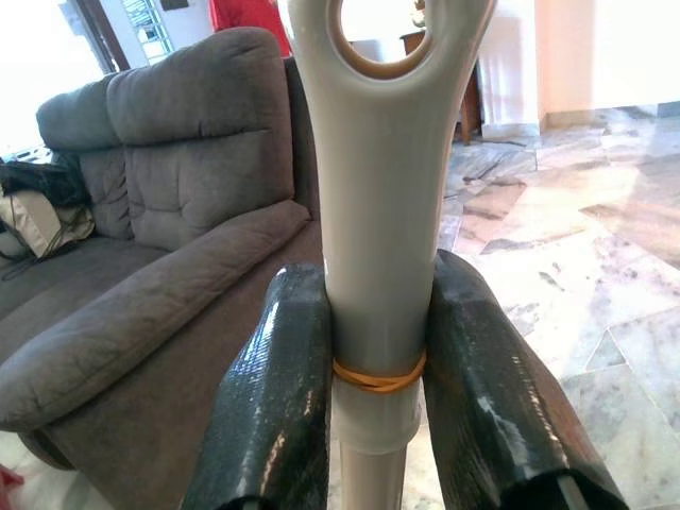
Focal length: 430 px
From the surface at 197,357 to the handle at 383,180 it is 0.837 m.
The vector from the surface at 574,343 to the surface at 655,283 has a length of 0.327 m.
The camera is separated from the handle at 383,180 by 0.064 m.
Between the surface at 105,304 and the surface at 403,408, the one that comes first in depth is the surface at 403,408.
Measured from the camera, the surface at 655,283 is 1.182 m away.
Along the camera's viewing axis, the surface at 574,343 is 1.084 m out.
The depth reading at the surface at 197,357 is 0.825 m.
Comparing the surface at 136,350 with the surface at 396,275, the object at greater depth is the surface at 136,350.
